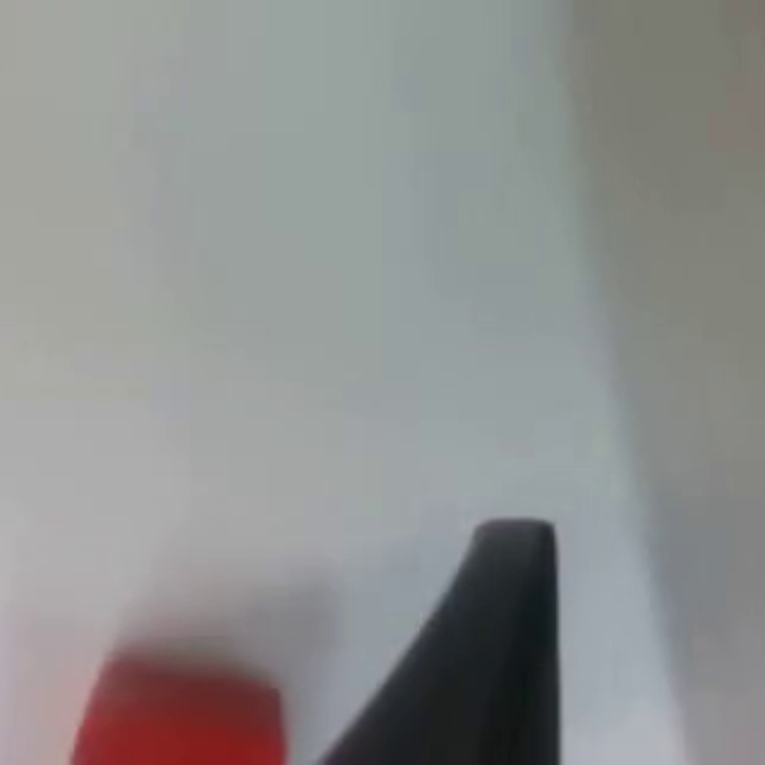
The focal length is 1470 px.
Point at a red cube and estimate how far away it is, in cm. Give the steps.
Position in the image: (176, 718)
Opposite edges: (85, 711), (281, 711)
Apparent size = 281 - 85 = 196 px
Real size: about 3.0 cm
Distance from the camera = focal length * real size / apparent size = 1470 * 3.0 / 196 = 22.5 cm
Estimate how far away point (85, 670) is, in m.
0.229
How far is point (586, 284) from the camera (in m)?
0.248
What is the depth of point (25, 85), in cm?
23.0
